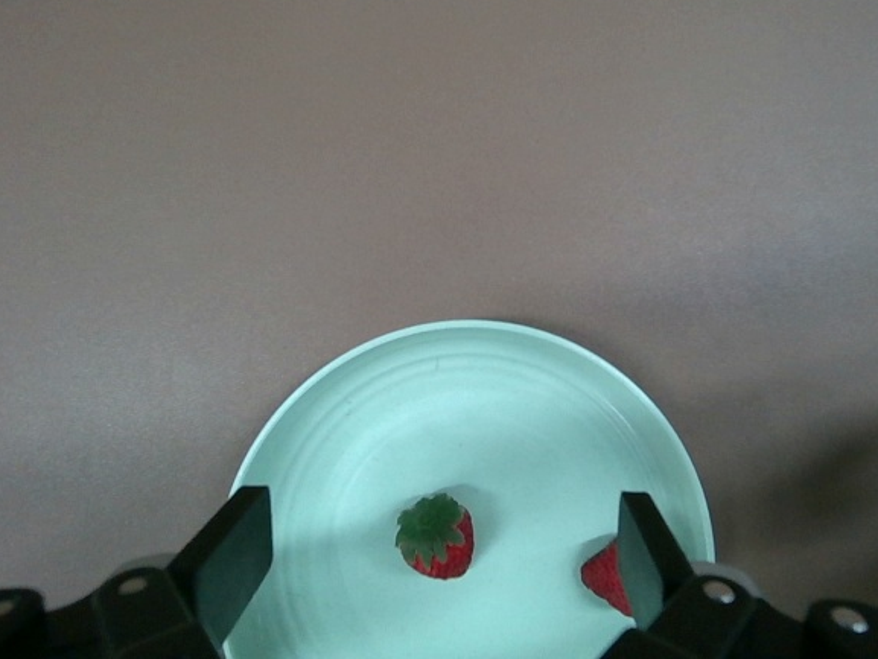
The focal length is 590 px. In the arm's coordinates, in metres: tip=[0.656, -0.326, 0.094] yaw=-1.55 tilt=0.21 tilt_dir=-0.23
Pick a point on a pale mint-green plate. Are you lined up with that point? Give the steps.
Pale mint-green plate: at (496, 414)
Going straight down, the gripper lands at: (449, 467)
Error right in the picture ~ 0.020 m
Error up in the picture ~ 0.023 m
Picture right, in the arm's axes = (cos(yaw), sin(yaw)) = (cos(-1.55), sin(-1.55)) = (0.021, -1.000)
Picture up, in the arm's axes = (-sin(yaw), cos(yaw)) = (1.000, 0.021)
Move = error right * picture right + error up * picture up = 0.020 * (0.021, -1.000) + 0.023 * (1.000, 0.021) = (0.023, -0.020) m
Target = tip + move = (0.656, -0.326) + (0.023, -0.020) = (0.679, -0.346) m
Length of the move = sqrt(0.023**2 + (-0.020)**2) = 0.030 m
Lined up (within 0.02 m)? 0.030 >= 0.02, so no
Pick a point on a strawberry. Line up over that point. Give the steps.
Strawberry: at (435, 536)
Going straight down, the gripper lands at: (449, 467)
Error right in the picture ~ -0.005 m
Error up in the picture ~ -0.022 m
Picture right, in the arm's axes = (cos(yaw), sin(yaw)) = (cos(-1.55), sin(-1.55)) = (0.021, -1.000)
Picture up, in the arm's axes = (-sin(yaw), cos(yaw)) = (1.000, 0.021)
Move = error right * picture right + error up * picture up = -0.005 * (0.021, -1.000) + (-0.022) * (1.000, 0.021) = (-0.022, 0.005) m
Target = tip + move = (0.656, -0.326) + (-0.022, 0.005) = (0.634, -0.321) m
Length of the move = sqrt((-0.022)**2 + 0.005**2) = 0.023 m
Lined up before the move (within 0.02 m)? 0.023 >= 0.02, so no
